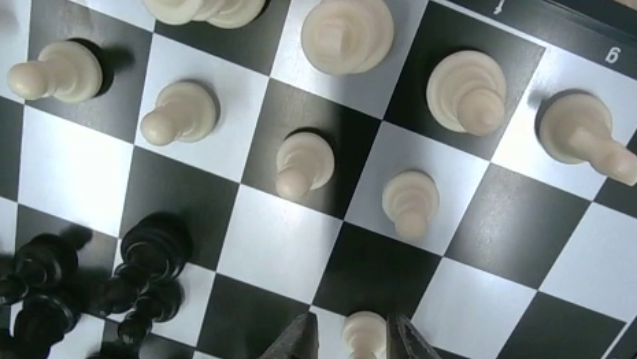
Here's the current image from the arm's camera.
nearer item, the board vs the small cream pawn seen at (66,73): The small cream pawn.
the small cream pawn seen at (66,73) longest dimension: 2.2 cm.
